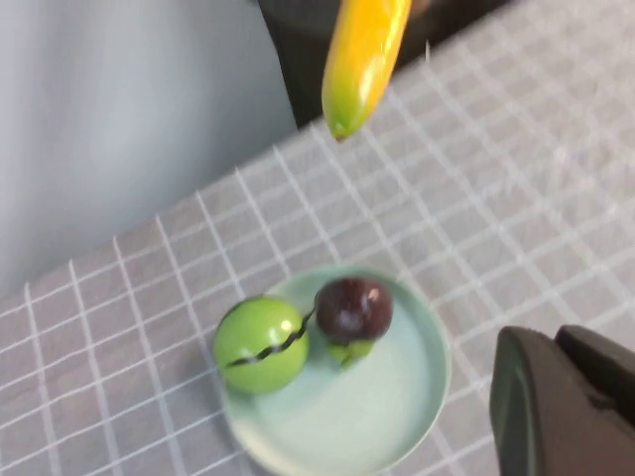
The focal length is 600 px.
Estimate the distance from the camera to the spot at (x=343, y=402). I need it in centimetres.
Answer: 50.3 cm
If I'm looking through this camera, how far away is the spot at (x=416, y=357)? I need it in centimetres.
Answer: 51.5 cm
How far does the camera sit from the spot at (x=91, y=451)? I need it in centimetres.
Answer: 52.0 cm
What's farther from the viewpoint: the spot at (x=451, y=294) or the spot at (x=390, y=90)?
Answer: the spot at (x=390, y=90)
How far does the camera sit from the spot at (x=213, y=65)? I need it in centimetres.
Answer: 80.2 cm
